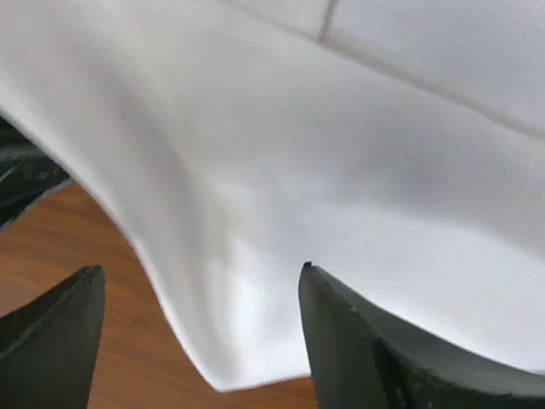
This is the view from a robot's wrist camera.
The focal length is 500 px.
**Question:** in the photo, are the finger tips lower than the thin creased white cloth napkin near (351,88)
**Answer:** Yes.

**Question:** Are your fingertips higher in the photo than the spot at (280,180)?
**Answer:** No.

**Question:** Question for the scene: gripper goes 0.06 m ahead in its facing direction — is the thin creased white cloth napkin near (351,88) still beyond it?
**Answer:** no

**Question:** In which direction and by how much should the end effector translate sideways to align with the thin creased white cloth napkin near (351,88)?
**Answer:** 4.6 cm right.

